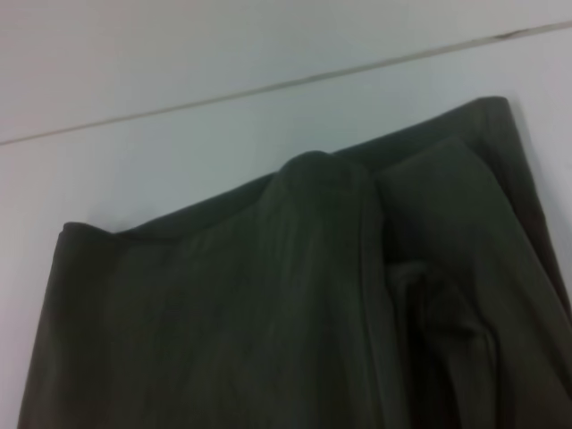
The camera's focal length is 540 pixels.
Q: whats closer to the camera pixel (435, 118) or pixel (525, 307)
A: pixel (525, 307)
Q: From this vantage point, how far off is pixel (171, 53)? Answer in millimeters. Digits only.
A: 420
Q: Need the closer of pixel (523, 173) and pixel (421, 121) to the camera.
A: pixel (523, 173)
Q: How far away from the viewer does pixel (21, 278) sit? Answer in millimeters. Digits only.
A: 396
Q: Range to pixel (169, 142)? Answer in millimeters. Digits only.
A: 378
